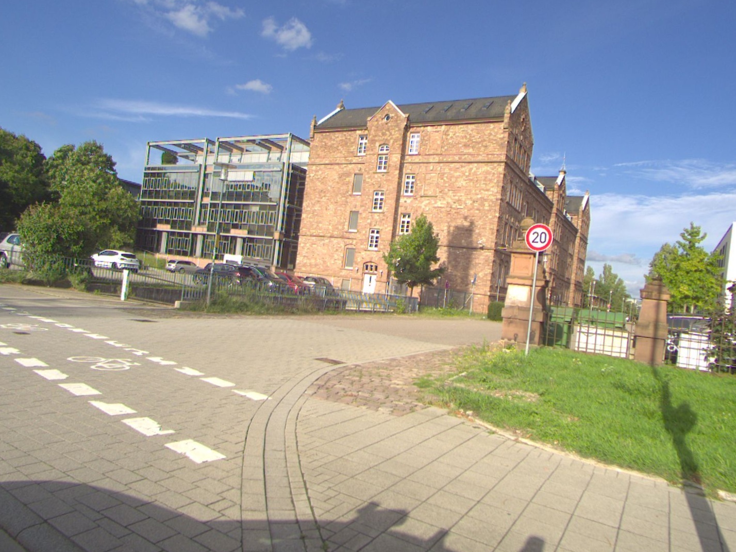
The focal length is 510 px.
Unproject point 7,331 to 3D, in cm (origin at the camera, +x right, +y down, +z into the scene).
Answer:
(-582, 86, 829)

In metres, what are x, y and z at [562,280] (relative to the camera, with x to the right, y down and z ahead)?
(29.88, 0.58, 77.80)

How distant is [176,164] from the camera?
73.1 metres

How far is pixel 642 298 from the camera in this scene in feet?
41.2

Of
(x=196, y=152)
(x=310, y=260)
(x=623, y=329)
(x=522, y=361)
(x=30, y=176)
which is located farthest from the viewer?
(x=196, y=152)

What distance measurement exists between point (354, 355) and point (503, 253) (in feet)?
129

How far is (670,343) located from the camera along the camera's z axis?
1361cm

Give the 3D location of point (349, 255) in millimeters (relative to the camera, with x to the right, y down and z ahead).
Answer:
(-1976, -2096, 53791)

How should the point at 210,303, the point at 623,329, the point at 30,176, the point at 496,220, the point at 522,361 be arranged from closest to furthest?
the point at 522,361
the point at 623,329
the point at 210,303
the point at 496,220
the point at 30,176

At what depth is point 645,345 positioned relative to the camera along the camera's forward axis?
12.3 m

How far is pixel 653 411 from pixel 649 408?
8 cm

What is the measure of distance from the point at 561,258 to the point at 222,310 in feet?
223

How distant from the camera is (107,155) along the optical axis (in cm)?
7056

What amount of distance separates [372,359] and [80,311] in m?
7.55

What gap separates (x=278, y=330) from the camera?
508 inches

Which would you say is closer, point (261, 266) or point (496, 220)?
point (496, 220)

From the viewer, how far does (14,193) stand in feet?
194

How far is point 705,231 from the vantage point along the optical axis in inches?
1314

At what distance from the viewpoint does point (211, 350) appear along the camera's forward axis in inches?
347

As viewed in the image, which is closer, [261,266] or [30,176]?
[261,266]

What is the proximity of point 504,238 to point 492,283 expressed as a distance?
5.14 metres

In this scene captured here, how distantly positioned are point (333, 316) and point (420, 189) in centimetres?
3093
